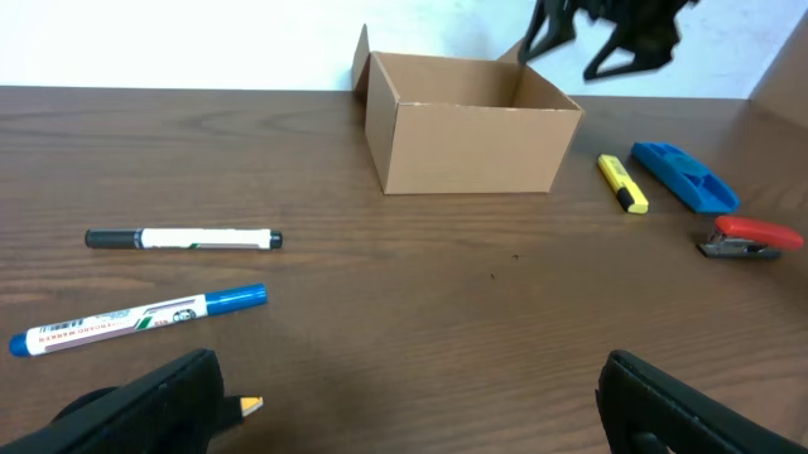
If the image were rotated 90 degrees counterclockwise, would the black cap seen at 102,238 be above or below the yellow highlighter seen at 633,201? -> below
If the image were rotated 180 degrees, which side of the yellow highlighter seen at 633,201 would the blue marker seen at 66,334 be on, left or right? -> right
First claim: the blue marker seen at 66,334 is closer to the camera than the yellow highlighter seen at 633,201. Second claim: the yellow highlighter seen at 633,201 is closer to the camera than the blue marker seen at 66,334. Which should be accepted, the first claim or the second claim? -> the first claim
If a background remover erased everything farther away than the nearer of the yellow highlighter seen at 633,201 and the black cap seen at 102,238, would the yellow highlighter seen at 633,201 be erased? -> yes
